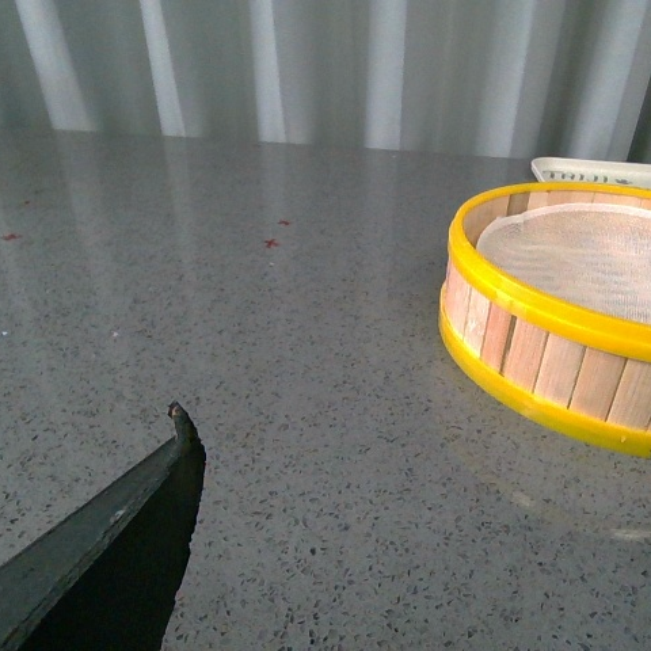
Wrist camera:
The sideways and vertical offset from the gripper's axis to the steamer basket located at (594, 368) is 90 millimeters right and 66 millimeters down.
